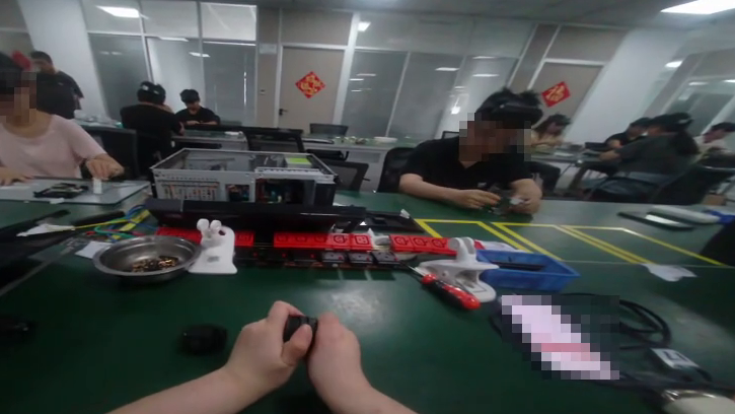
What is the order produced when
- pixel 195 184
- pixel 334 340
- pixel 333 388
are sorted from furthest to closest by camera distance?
pixel 195 184 → pixel 334 340 → pixel 333 388

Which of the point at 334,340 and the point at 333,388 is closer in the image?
the point at 333,388

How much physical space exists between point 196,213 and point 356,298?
39.4 cm

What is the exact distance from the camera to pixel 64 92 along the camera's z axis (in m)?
4.472

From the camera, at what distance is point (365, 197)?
1.340m

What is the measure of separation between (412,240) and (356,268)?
142mm

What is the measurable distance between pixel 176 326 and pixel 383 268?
1.283 feet

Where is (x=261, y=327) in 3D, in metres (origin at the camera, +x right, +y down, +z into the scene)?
(-0.098, 0.152, 0.271)

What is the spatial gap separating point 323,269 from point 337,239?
91 millimetres

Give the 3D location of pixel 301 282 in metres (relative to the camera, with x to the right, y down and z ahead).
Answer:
(-0.112, 0.174, 0.526)

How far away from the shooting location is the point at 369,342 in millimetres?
405

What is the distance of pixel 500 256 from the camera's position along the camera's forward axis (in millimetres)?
685

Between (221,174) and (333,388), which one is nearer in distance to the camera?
(333,388)

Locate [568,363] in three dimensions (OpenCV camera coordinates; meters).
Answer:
(0.239, 0.255, 0.422)

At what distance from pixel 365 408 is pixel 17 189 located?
122.3cm

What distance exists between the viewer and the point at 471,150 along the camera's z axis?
4.700ft

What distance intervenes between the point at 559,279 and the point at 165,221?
0.729m

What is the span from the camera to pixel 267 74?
5471mm

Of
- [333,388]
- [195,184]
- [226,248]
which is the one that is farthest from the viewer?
[195,184]

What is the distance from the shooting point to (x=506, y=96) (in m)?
1.389

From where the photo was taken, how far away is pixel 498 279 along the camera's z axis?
2.005ft

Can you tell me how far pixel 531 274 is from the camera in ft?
2.041

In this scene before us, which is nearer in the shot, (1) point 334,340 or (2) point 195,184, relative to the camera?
(1) point 334,340
